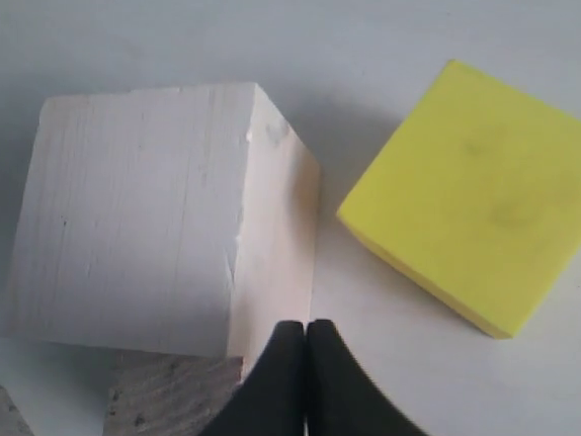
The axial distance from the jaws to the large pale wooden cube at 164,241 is 0.032m.
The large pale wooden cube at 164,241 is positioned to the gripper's left.
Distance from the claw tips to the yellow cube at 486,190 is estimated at 0.070m.
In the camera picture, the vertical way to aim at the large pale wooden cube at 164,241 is up.
